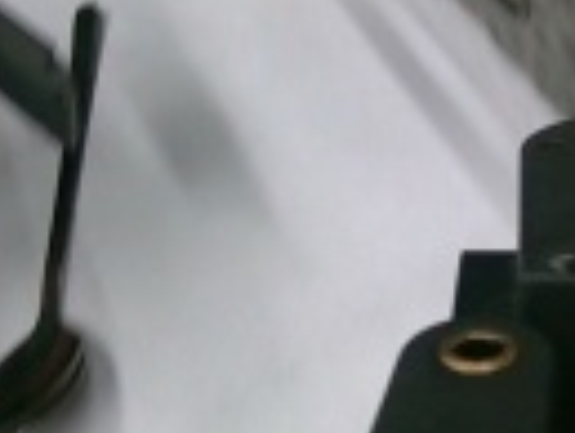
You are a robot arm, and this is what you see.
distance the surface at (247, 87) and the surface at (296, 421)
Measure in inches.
4.8
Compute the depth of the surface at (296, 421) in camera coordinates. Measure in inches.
9.5
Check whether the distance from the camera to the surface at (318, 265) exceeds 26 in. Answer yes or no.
No.
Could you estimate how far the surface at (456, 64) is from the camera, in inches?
11.6
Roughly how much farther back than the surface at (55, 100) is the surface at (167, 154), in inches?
2.6
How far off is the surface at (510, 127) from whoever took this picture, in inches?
10.7
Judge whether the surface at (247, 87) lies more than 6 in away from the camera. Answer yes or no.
Yes.
